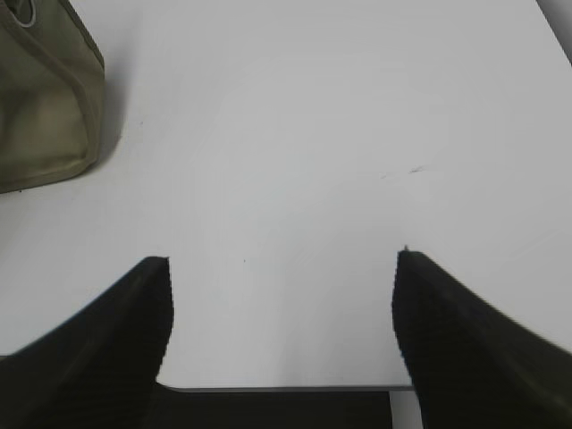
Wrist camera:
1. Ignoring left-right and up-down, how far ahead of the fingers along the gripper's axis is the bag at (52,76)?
11 inches
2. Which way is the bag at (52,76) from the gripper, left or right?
Left
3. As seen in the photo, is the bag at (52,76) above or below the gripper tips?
Above
